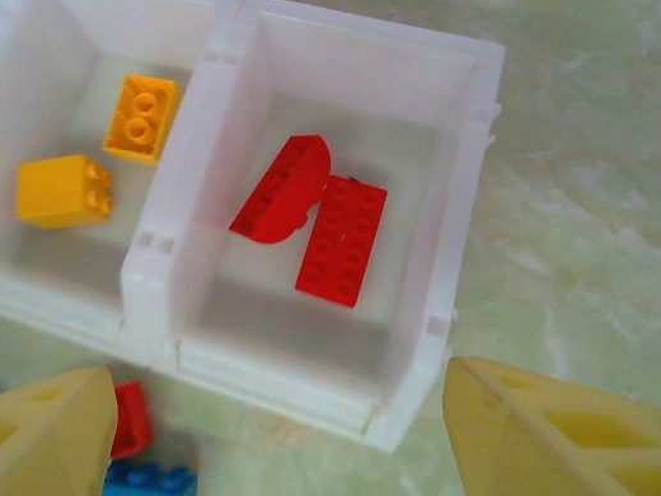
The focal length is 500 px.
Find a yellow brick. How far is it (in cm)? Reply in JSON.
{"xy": [148, 101], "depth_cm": 29.2}
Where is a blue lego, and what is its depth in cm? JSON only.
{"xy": [182, 477], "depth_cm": 23.9}
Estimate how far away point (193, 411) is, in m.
0.262
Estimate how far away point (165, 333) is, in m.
0.221
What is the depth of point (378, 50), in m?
0.229
